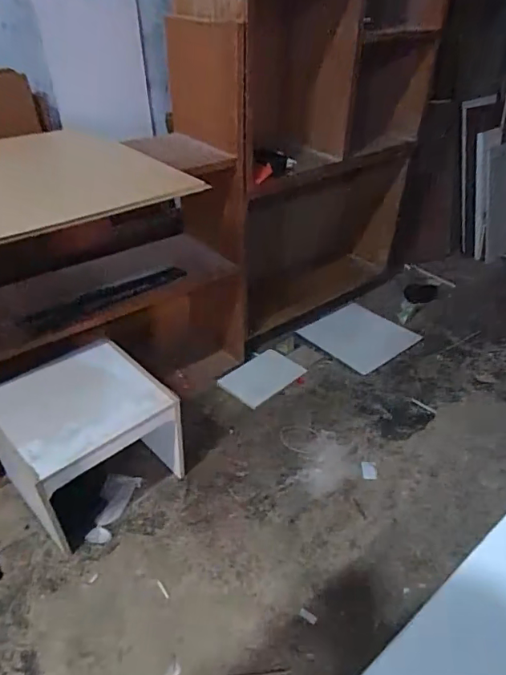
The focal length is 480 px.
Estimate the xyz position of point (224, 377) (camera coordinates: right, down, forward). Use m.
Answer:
(-0.114, 0.173, 1.960)

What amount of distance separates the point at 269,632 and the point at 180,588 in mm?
272

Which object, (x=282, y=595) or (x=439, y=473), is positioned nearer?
(x=282, y=595)

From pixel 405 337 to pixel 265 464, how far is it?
1040 millimetres

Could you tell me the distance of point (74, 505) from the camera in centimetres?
144.6

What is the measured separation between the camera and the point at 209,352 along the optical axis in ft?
6.547

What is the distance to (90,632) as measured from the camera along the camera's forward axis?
47.08 inches

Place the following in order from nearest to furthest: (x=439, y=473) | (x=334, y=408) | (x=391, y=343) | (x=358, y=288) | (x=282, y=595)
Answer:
(x=282, y=595) < (x=439, y=473) < (x=334, y=408) < (x=391, y=343) < (x=358, y=288)

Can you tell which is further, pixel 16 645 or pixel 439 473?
pixel 439 473

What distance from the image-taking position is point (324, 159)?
1.812 m

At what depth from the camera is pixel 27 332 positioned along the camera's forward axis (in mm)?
1490

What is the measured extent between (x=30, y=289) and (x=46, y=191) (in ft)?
1.044

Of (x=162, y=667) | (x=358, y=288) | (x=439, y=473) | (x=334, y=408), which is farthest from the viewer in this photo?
(x=358, y=288)

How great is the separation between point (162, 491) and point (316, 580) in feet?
1.781

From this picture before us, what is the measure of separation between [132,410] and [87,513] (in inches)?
14.69

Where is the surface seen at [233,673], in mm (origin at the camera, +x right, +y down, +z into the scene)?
(-46, 829, 1124)

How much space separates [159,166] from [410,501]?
1.306m

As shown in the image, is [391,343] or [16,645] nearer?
[16,645]

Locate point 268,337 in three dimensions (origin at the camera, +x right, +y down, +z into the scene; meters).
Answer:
(0.073, 0.012, 2.186)

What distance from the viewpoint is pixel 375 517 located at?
1496mm

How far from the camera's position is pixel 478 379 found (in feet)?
6.877

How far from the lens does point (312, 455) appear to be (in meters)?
1.683

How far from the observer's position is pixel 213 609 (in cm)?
125.0
